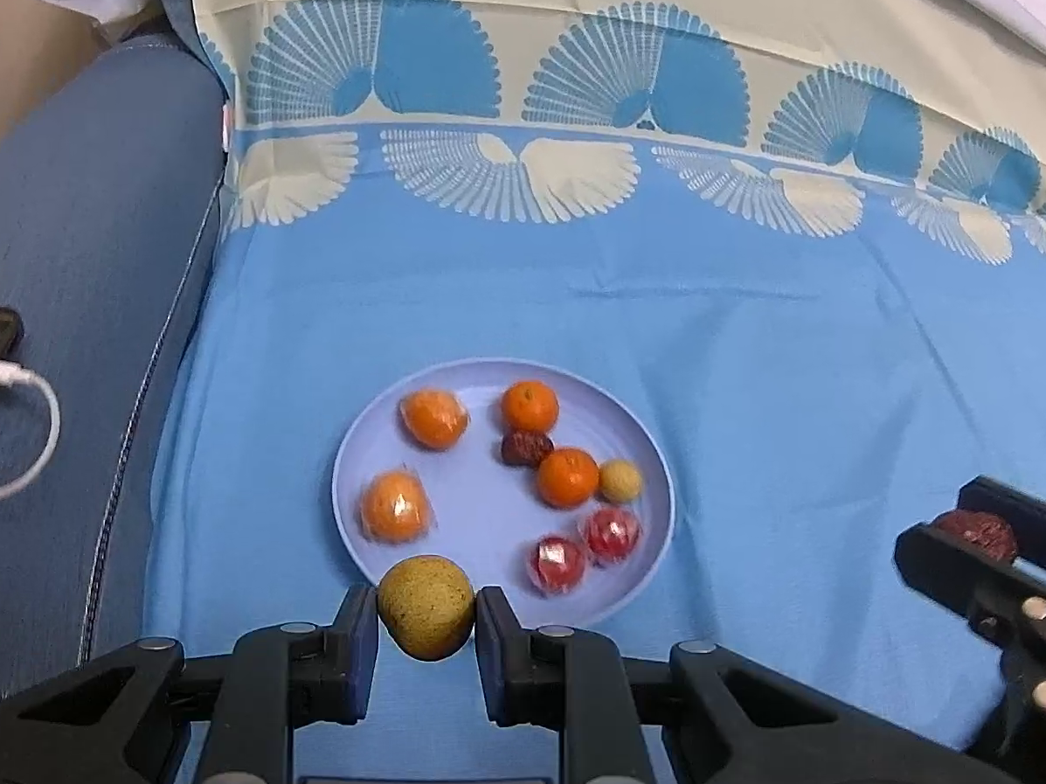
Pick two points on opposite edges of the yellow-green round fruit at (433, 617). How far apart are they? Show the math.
True size ≈ 2.3 cm
Edges: (405, 559), (452, 654)
Apparent size = √((452 − 405)² + (654 − 559)²) = 106 px
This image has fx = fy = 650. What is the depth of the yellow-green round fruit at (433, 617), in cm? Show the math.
Depth = focal length × true size ÷ apparent size = 650 × 2.3 ÷ 106 = 14.1 cm
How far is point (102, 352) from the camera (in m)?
0.343
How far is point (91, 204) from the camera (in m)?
0.374
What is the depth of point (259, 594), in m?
0.345
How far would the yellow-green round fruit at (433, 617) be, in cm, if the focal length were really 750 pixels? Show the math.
Depth = focal length × true size ÷ apparent size = 750 × 2.3 ÷ 106 = 16.3 cm
